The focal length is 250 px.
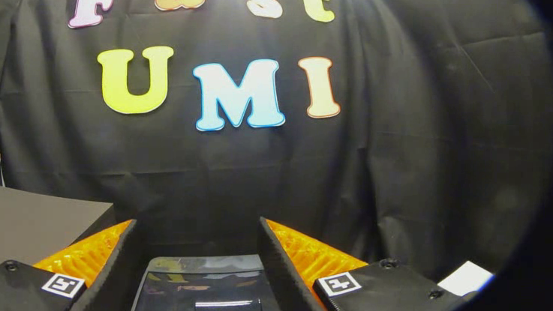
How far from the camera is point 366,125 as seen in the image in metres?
1.136

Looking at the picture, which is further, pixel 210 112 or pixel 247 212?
pixel 247 212

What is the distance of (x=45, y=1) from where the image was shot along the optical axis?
0.511 metres

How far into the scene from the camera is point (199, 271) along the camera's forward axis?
0.522 metres

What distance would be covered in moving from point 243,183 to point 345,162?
501 mm

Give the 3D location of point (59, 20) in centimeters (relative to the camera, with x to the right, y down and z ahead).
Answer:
(-90.0, -67.8, 59.2)

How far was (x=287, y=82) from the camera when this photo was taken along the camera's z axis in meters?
1.013

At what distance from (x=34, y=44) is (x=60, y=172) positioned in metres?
0.673

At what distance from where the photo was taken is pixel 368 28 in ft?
3.473

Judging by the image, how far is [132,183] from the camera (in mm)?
852

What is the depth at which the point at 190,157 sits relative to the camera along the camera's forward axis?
91.5 centimetres

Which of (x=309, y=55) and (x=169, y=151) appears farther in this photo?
(x=309, y=55)

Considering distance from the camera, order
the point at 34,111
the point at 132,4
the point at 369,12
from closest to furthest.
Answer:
the point at 34,111 < the point at 132,4 < the point at 369,12

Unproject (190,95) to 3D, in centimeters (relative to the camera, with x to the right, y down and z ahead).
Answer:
(-33.0, -27.1, 89.5)

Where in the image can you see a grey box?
[13,222]

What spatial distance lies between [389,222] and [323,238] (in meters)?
0.359

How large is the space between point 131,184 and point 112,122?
30.3cm

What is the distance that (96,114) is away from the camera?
760mm
